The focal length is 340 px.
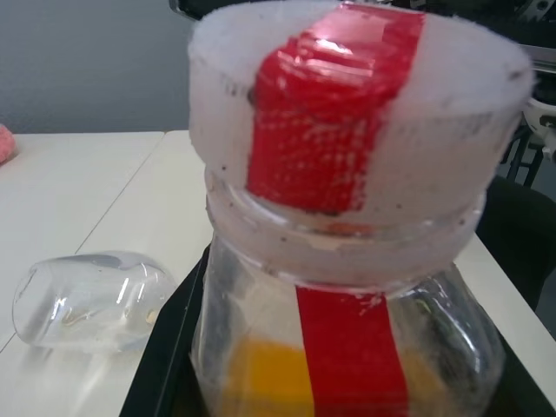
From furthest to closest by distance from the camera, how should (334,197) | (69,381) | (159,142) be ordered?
(159,142) > (69,381) > (334,197)

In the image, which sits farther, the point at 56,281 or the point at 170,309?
the point at 56,281

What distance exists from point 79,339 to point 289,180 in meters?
0.214

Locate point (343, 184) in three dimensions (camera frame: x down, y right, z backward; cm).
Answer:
(-0.9, 2.1, -11.2)

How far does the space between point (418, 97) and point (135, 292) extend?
0.222 meters

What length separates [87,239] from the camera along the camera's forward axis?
34.8 centimetres

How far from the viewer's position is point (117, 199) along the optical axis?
1.341ft

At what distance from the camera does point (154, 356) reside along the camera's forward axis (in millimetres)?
63

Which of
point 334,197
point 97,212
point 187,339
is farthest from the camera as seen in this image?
point 97,212

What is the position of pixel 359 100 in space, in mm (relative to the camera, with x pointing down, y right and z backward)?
(-37, 26, -111)

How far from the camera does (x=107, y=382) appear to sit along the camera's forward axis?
0.220 m

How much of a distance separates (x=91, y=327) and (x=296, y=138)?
0.706 ft

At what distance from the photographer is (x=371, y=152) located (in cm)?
11.4

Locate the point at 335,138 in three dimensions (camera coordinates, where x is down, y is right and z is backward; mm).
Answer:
(-24, 18, -110)

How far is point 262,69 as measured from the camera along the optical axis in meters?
0.115

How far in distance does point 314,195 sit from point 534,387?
0.072 metres

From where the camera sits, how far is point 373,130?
113 mm

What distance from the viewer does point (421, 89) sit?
0.123m

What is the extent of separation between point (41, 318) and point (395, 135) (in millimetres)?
263

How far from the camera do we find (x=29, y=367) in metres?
0.230

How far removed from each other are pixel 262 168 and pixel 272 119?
1.7cm

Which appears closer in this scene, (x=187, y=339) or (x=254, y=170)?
(x=187, y=339)

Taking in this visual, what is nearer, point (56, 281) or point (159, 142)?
point (56, 281)
